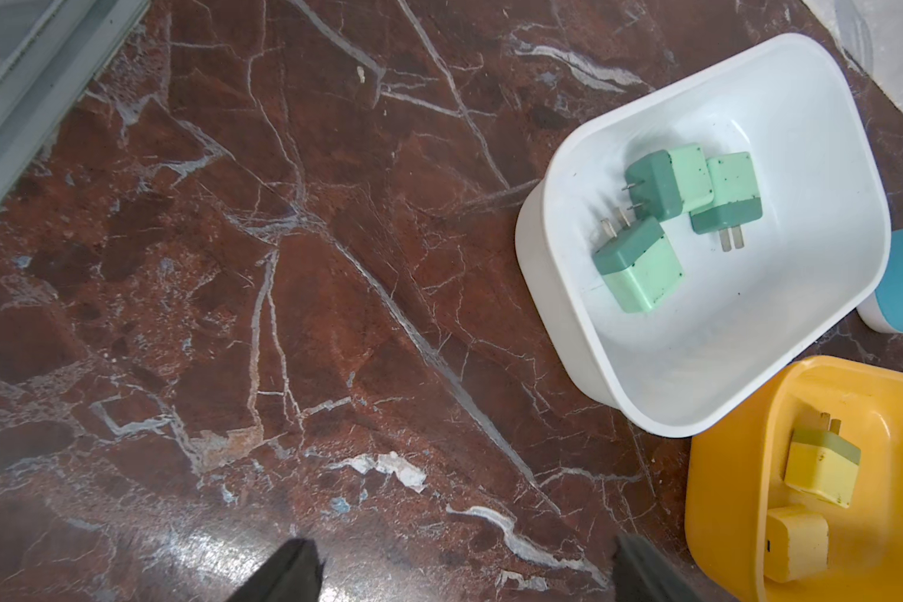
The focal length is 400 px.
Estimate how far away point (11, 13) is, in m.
0.191
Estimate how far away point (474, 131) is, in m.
0.249
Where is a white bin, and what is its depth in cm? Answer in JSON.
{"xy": [673, 363], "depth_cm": 27.5}
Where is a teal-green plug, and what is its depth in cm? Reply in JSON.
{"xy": [637, 262], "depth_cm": 24.6}
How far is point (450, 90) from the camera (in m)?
0.245
